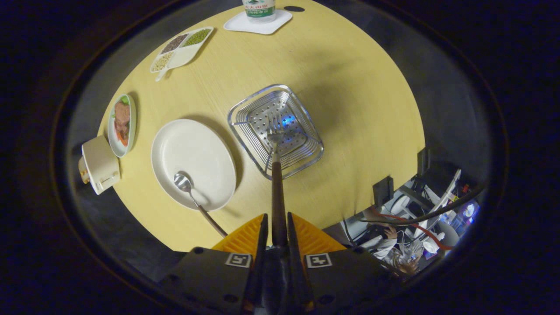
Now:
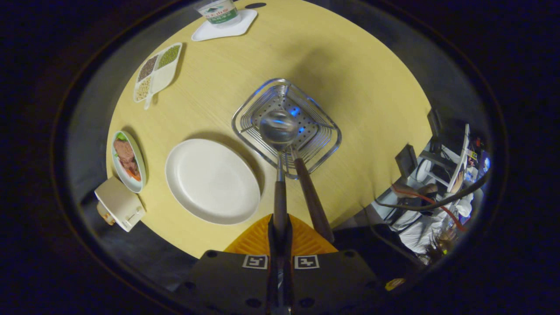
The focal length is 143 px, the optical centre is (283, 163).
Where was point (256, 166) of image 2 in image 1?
[239, 159]
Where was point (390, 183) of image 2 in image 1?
[362, 208]
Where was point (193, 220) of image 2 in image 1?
[163, 197]
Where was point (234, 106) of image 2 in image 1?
[236, 99]
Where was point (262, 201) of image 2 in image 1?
[236, 194]
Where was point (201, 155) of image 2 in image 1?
[190, 137]
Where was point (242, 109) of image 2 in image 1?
[242, 103]
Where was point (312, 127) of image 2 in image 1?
[301, 138]
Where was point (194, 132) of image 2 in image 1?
[191, 113]
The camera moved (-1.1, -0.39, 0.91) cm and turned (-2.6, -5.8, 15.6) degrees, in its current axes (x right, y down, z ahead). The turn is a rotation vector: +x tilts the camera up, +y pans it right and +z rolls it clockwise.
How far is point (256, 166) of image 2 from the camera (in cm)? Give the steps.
In image 1: (239, 159)
Lens distortion: small
Without the rotation = (239, 159) rotated by (2.6, 5.8, -15.6) degrees = (254, 163)
Disparity in y = 163 - 166 = -3 px, too small to triangulate
Estimated depth ≈ 25.1 cm
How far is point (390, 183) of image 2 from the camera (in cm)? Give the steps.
In image 1: (362, 208)
Lens distortion: too large to triangulate
Estimated depth ≈ 27.6 cm
